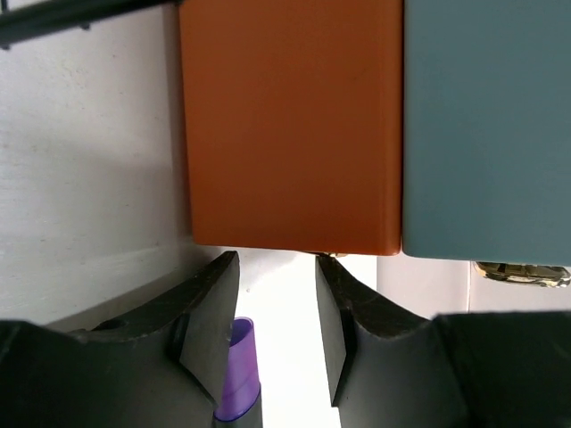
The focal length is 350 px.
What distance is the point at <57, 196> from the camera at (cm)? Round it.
about 8 cm
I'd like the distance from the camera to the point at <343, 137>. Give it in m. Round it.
about 0.10 m
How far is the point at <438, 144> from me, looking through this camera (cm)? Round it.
about 9 cm
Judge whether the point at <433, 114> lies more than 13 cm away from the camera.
nope
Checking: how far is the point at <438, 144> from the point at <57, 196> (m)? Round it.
about 0.09 m
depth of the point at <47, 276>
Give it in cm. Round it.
about 8 cm
